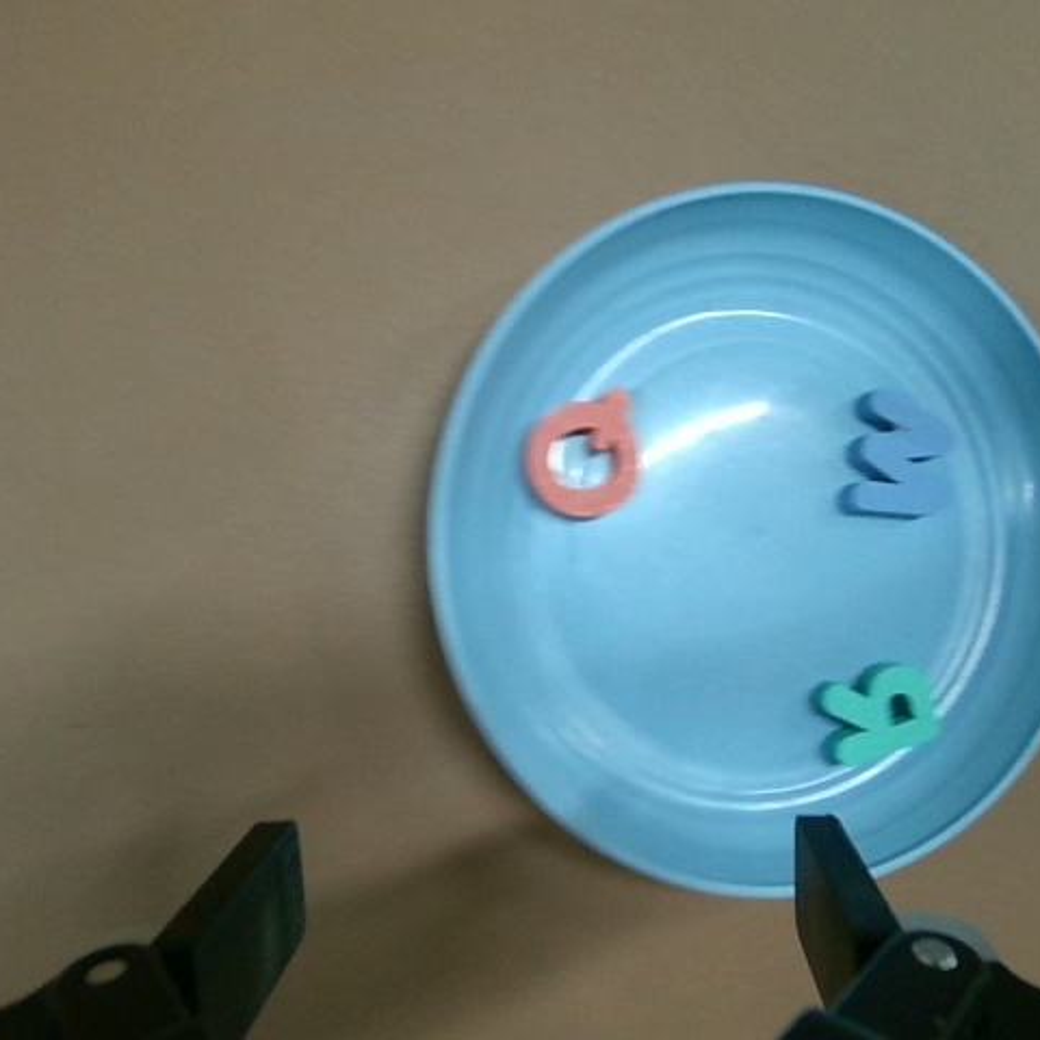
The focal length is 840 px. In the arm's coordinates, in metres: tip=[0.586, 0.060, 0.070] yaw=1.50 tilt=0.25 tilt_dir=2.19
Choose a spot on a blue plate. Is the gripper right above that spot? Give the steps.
Blue plate: at (555, 718)
Spot straight below the gripper: (522, 766)
Error right in the picture ≈ 0.010 m
Error up in the picture ≈ 0.009 m
Picture right, in the arm's axes = (cos(yaw), sin(yaw)) = (cos(1.50), sin(1.50)) = (0.071, 0.997)
Picture up, in the arm's axes = (-sin(yaw), cos(yaw)) = (-0.997, 0.071)
Move = error right · picture right + error up · picture up = 0.010 · (0.071, 0.997) + 0.009 · (-0.997, 0.071) = (-0.008, 0.011) m
Target = tip + move = (0.586, 0.060) + (-0.008, 0.011) = (0.578, 0.071) m
Distance to move = √((-0.008)² + 0.011²) = 0.014 m
Lined up (within 0.02 m)? 0.014 < 0.02, so yes
